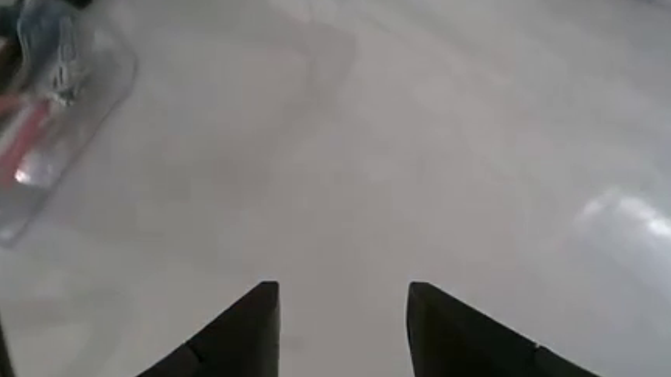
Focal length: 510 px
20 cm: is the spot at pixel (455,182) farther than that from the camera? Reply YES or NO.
YES
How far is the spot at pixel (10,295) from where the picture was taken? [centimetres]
43.8 cm
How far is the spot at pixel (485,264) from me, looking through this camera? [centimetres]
24.8 cm
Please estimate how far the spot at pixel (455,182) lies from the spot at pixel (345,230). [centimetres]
6.7 cm
